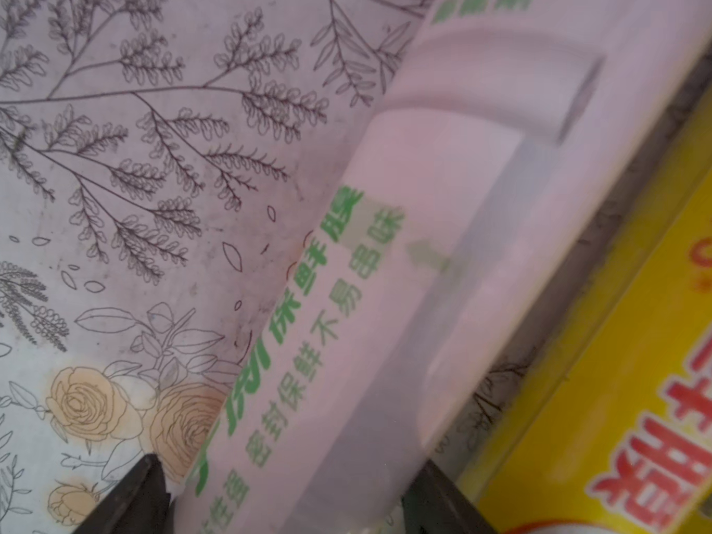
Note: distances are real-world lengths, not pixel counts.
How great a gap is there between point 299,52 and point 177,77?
0.04m

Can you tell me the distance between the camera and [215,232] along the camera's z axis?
0.333 feet

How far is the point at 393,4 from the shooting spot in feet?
0.32

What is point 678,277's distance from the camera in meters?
0.09

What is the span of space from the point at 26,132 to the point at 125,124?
31mm

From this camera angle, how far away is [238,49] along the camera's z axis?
9.4 cm

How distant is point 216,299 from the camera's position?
10.5cm

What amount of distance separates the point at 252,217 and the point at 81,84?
0.202 feet

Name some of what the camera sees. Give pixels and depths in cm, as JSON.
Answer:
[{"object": "yellow roll", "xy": [667, 377], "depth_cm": 8.8}]

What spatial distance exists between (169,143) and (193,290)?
4.2 cm

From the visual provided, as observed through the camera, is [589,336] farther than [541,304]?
No

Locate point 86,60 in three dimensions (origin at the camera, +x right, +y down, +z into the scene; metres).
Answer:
(-0.078, -0.056, 0.088)

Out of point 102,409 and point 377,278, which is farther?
point 102,409

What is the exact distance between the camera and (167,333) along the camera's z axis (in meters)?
0.10

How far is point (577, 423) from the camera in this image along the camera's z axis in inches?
3.70

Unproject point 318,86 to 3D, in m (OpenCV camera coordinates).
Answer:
(-0.011, -0.048, 0.099)

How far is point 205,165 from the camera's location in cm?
9.8

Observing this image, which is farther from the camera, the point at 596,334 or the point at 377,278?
the point at 596,334
